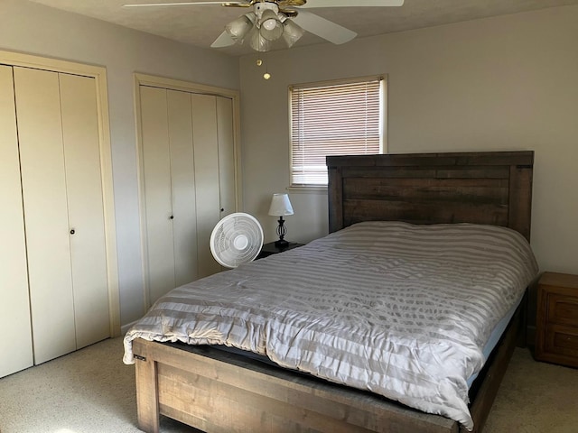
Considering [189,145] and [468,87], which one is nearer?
[468,87]

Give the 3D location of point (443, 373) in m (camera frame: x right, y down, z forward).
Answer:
(0.54, 0.55, 1.59)

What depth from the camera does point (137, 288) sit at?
12.5 feet

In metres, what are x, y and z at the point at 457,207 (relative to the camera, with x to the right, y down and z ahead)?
(1.29, -0.07, 3.51)

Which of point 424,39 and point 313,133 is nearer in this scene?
point 424,39

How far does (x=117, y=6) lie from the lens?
10.1 feet

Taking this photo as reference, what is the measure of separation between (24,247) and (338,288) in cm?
212

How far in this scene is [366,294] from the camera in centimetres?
228

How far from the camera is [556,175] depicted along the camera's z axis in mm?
3270

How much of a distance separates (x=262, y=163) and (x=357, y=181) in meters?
1.15

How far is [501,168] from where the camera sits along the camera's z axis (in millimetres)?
3318

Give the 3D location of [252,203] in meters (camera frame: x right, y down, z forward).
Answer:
(-0.39, -0.14, 4.81)

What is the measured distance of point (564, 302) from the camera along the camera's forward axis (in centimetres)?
292

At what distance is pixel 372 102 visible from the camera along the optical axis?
3992 millimetres

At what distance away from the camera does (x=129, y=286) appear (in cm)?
375

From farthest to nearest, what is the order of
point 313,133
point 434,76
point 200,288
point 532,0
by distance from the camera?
point 313,133, point 434,76, point 532,0, point 200,288

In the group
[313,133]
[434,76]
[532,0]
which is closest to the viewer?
[532,0]

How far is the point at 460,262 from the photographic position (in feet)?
9.57

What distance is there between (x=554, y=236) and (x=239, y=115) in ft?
10.0

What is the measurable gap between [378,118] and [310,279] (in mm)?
1954

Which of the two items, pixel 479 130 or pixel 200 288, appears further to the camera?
pixel 479 130

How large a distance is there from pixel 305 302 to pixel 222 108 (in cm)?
289

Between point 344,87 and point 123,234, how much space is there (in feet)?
7.53
